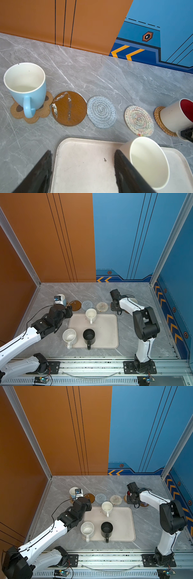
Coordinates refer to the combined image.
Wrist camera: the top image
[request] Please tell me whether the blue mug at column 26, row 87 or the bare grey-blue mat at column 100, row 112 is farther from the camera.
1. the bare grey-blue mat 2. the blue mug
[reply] 1
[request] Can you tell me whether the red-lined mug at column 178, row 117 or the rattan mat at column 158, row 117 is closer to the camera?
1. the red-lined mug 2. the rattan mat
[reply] 1
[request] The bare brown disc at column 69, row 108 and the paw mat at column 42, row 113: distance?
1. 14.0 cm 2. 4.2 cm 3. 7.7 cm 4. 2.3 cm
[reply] 3
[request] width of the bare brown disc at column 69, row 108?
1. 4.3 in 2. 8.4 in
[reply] 1
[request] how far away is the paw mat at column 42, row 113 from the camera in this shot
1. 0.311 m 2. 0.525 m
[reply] 1
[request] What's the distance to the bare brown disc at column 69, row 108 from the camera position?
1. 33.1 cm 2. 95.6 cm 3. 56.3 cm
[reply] 1
